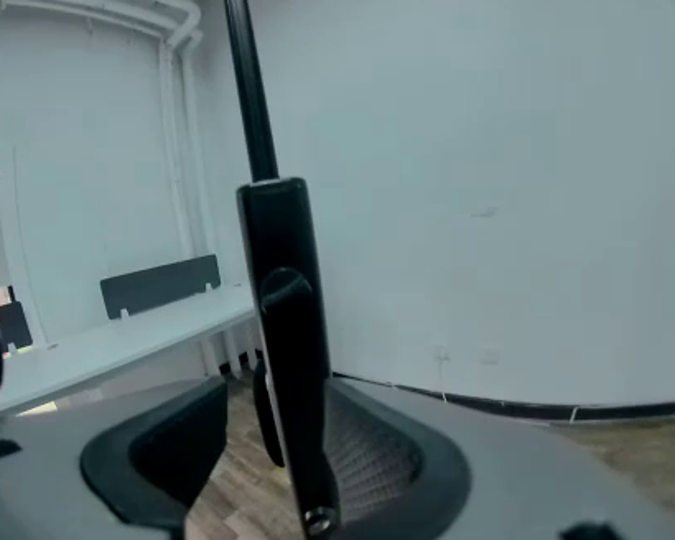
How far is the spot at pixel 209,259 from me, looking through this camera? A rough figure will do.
1.6 metres

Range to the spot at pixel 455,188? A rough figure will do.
1.1 metres

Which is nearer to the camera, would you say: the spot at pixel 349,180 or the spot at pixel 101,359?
The spot at pixel 101,359

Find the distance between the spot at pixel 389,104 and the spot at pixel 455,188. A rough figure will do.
0.5 metres

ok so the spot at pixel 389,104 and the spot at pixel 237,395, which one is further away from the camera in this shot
The spot at pixel 237,395

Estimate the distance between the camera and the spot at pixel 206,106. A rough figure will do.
1.6 metres

